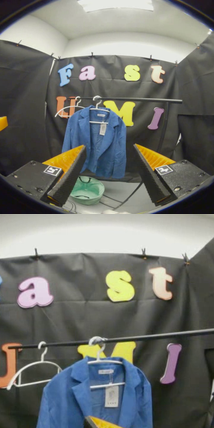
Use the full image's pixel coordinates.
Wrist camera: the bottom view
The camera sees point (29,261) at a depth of 42.0 in.
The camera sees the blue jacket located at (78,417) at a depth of 19.7 in.
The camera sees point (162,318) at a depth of 44.9 in.
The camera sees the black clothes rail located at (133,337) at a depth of 22.1 in.
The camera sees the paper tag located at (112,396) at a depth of 23.0 in.
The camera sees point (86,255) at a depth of 45.8 in.
